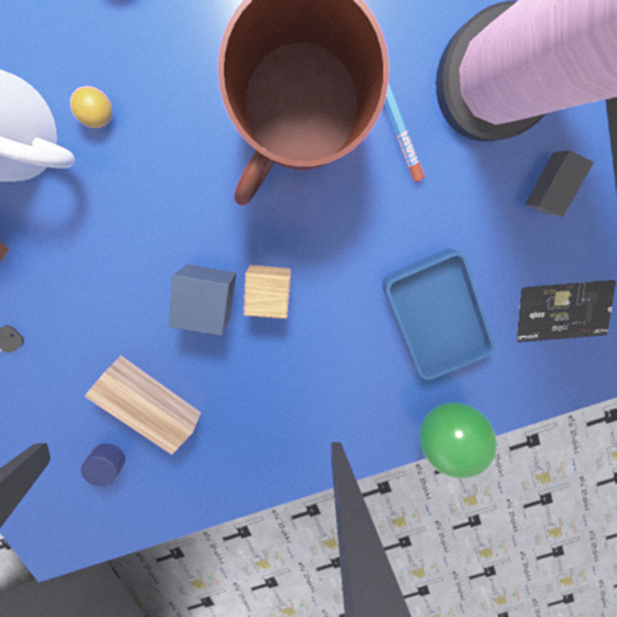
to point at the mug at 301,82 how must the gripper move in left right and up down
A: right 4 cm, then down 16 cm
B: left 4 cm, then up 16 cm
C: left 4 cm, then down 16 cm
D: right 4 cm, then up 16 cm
D
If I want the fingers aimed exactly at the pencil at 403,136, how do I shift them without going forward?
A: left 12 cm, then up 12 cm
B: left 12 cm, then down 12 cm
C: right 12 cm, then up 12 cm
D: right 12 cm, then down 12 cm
C
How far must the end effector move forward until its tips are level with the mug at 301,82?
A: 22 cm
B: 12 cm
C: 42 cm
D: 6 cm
A
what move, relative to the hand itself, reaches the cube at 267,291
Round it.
Right 1 cm, then up 0 cm, then forward 19 cm
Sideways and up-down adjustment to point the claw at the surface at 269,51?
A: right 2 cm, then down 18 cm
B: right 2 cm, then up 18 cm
B
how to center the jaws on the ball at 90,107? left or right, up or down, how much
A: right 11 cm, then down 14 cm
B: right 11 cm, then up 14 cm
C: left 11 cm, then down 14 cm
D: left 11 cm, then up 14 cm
D
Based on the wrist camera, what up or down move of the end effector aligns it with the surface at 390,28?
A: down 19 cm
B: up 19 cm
B
